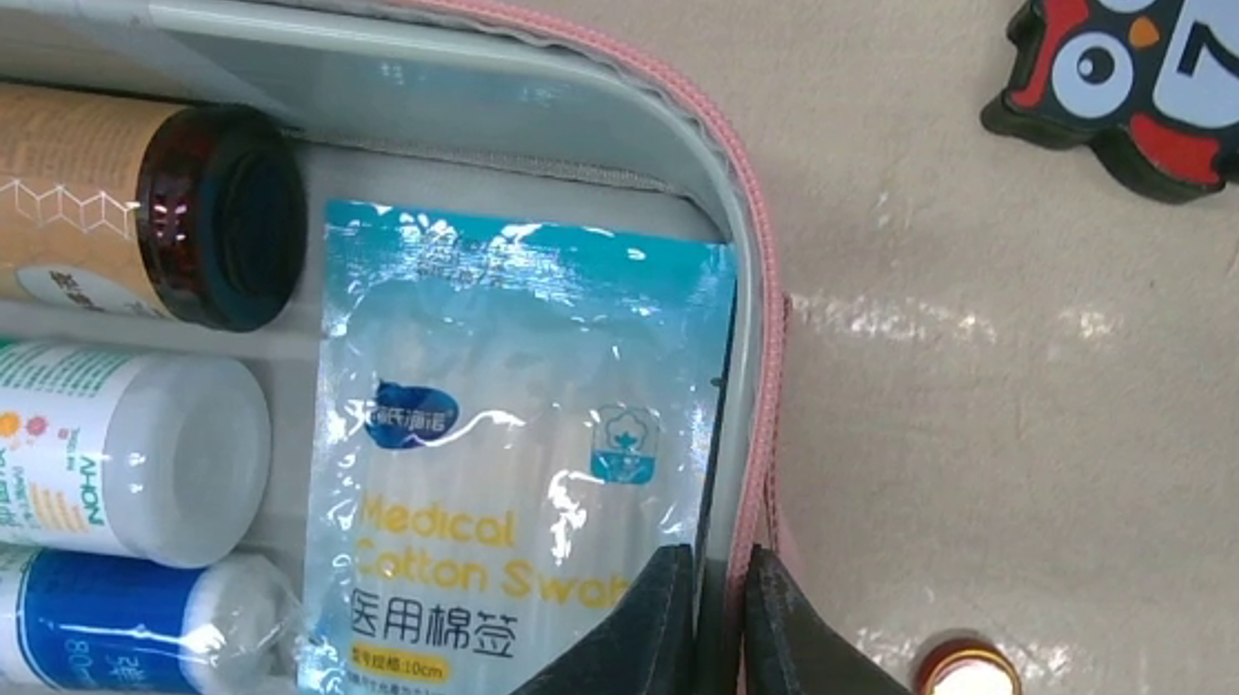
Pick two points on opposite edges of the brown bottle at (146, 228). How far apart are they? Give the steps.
Real size ≈ 4.0 cm
Endpoints: (138, 314), (159, 102)
Size in pixels = √((159 − 138)² + (314 − 102)²) = 213 px
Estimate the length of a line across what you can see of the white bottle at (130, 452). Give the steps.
Real size ≈ 3.9 cm
Endpoints: (121, 553), (139, 354)
Size in pixels = √((139 − 121)² + (553 − 354)²) = 200 px
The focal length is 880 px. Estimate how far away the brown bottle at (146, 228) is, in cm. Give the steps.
Depth = focal length × real size ÷ size in pixels = 880 × 4.0 ÷ 213 = 16.5 cm
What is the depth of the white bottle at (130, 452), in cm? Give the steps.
Depth = focal length × real size ÷ size in pixels = 880 × 3.9 ÷ 200 = 17.2 cm
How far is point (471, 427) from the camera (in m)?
0.195
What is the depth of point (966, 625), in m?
0.222
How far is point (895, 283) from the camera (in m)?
0.210
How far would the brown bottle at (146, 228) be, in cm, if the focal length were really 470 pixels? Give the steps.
Depth = focal length × real size ÷ size in pixels = 470 × 4.0 ÷ 213 = 8.8 cm
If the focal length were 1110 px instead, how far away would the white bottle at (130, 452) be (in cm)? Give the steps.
Depth = focal length × real size ÷ size in pixels = 1110 × 3.9 ÷ 200 = 21.6 cm
